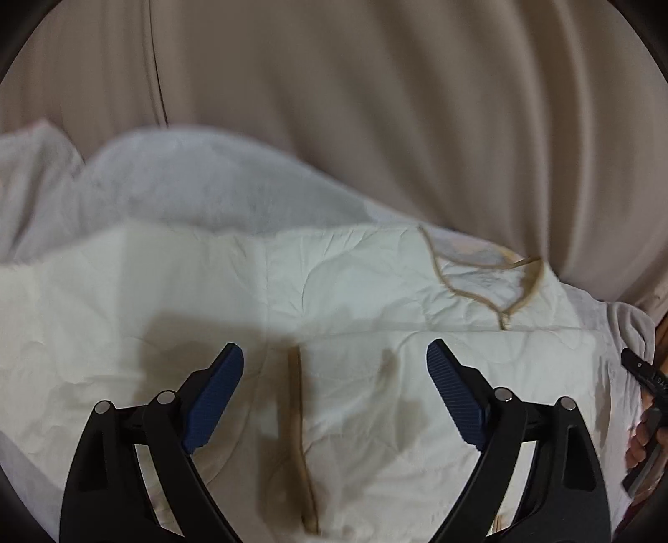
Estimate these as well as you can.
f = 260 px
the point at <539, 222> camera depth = 28.0 cm
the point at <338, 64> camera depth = 17.5 cm
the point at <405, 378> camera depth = 15.1 cm
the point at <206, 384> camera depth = 7.6 cm
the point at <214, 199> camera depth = 21.3 cm
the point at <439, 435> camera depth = 12.9 cm
